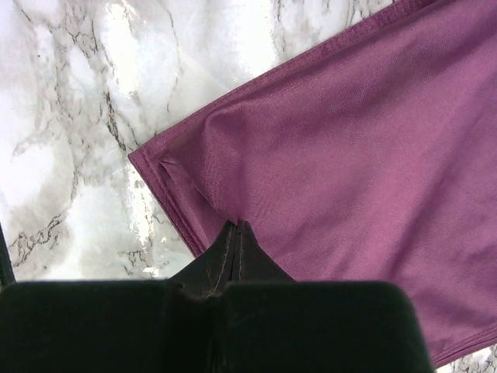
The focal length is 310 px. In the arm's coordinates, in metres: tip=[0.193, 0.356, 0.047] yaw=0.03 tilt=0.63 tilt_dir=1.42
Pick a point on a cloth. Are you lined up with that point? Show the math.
Cloth: at (349, 156)
Going straight down, the gripper lands at: (235, 217)
Error right in the image ≈ 0.066 m
Error up in the image ≈ 0.030 m
Image right, in the arm's axes = (cos(yaw), sin(yaw)) = (cos(0.03), sin(0.03)) = (1.000, 0.030)
Image up, in the arm's axes = (-sin(yaw), cos(yaw)) = (-0.030, 1.000)
Move = error right × image right + error up × image up = 0.066 × (1.000, 0.030) + 0.030 × (-0.030, 1.000) = (0.065, 0.032) m
Target = tip + move = (0.193, 0.356) + (0.065, 0.032) = (0.258, 0.388) m
Distance to move = √(0.065² + 0.032²) = 0.072 m
Lined up (within 0.02 m)? 0.072 ≥ 0.02, so no
